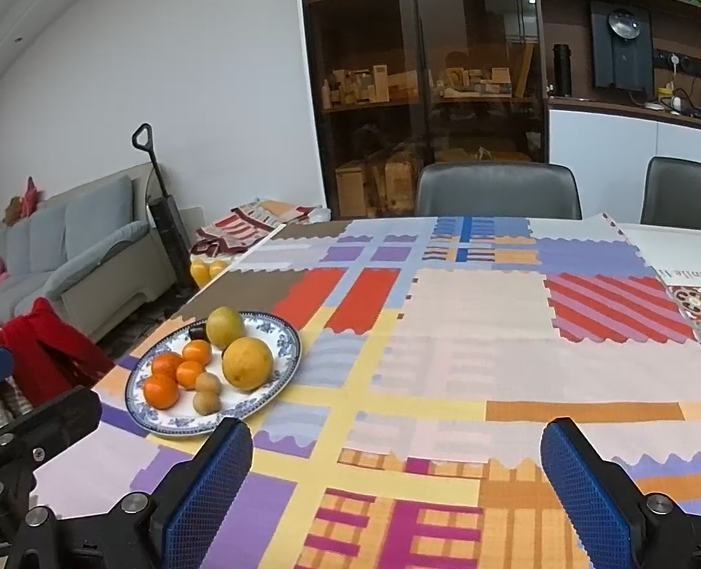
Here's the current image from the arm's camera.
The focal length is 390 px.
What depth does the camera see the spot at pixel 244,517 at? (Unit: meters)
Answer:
0.259 m
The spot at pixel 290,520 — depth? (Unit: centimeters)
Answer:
25.4 cm
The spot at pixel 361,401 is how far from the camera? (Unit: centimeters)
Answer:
36.2 cm
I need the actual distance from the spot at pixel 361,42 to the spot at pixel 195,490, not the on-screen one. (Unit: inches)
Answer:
64.1 in
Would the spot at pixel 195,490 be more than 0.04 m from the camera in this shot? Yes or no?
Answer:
yes
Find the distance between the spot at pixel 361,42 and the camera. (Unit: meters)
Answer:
1.354 m
